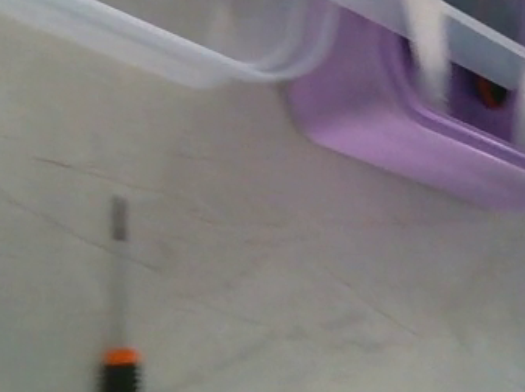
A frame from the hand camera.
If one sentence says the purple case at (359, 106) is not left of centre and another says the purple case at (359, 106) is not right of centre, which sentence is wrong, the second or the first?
the second
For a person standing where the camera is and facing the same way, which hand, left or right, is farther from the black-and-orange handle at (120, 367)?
right
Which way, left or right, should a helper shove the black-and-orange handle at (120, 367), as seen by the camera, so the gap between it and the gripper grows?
left
